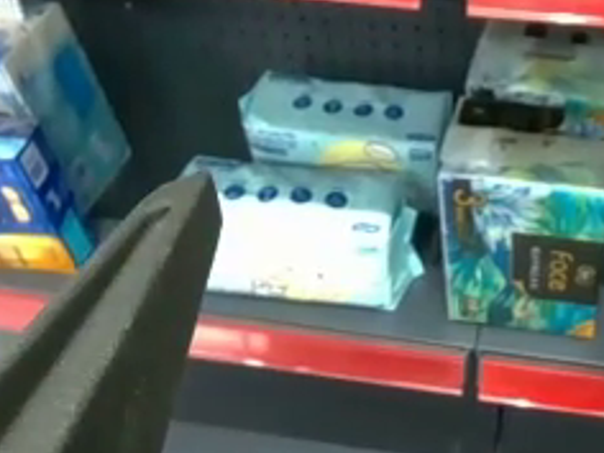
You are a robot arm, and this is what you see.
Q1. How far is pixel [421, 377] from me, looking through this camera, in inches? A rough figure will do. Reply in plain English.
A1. In camera coordinates, pixel [421, 377] has a depth of 29 inches.

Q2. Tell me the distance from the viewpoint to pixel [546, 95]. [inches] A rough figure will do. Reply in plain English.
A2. The distance between the camera and pixel [546, 95] comes out to 25 inches.

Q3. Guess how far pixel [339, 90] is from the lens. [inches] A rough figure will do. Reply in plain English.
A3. Pixel [339, 90] appears at a camera distance of 32 inches.

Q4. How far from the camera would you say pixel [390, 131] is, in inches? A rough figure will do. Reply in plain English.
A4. Pixel [390, 131] lies at roughly 30 inches from the camera.

